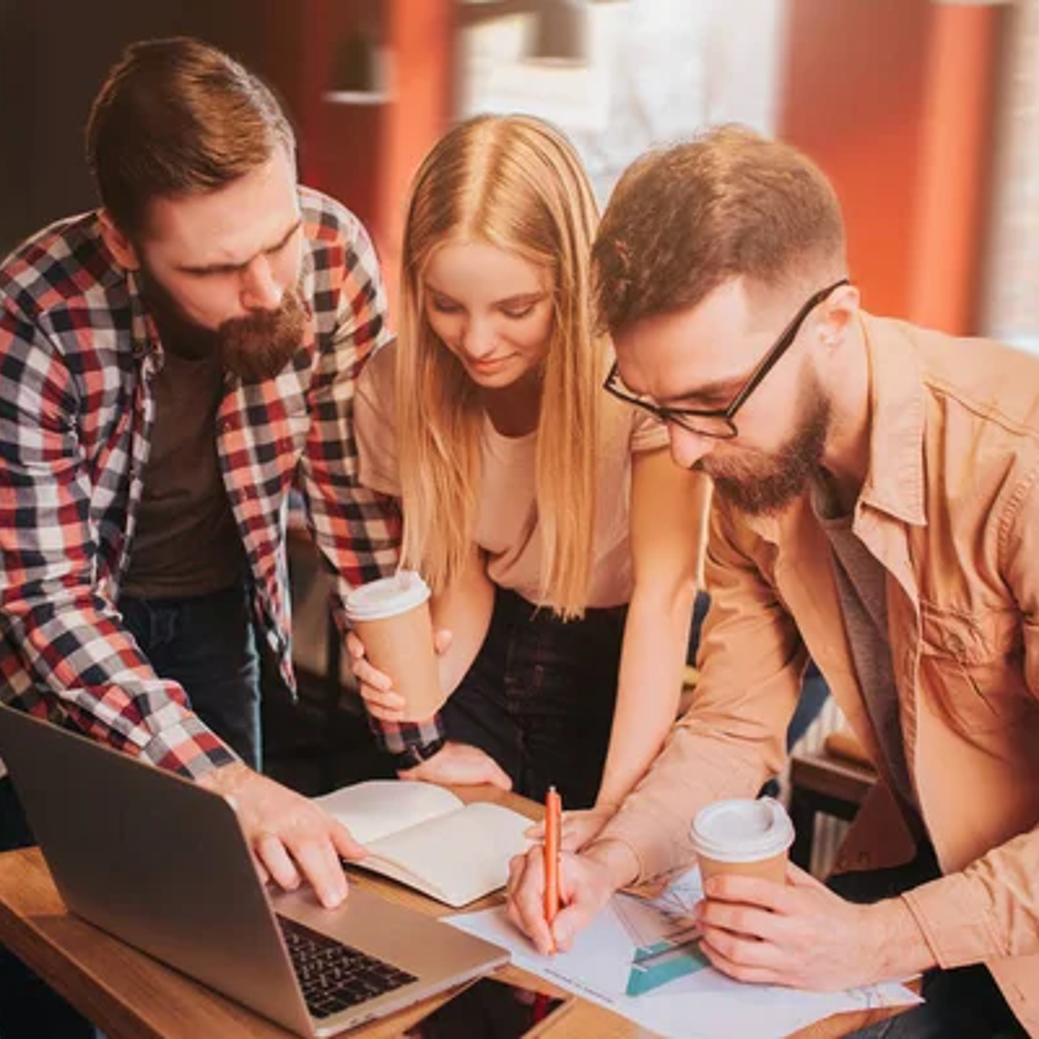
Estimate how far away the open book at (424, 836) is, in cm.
158.2
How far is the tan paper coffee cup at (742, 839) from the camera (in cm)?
128.9
